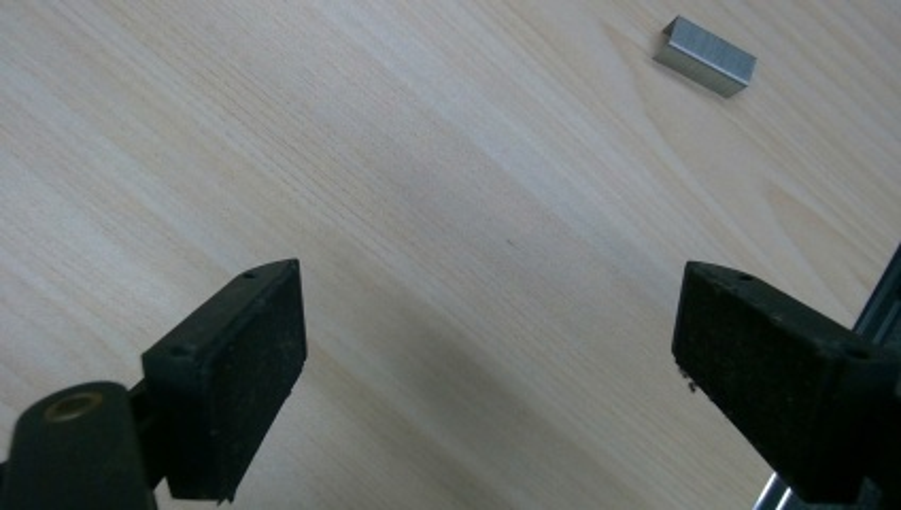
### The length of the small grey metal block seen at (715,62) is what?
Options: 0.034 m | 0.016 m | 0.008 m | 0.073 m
0.034 m

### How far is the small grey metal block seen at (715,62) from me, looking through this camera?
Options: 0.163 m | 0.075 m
0.163 m

